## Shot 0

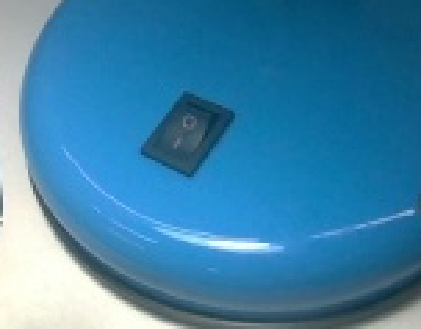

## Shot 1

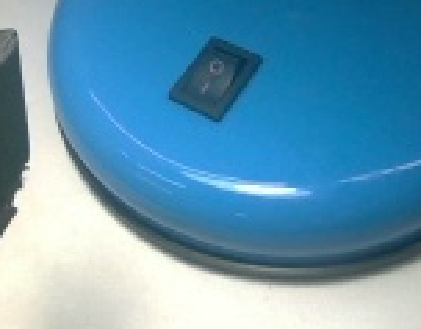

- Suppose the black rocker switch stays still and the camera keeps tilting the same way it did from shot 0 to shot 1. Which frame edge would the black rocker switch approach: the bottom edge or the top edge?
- The top edge.
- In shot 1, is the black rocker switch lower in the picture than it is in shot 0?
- No.
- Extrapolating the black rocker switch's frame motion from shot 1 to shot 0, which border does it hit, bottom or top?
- Bottom.
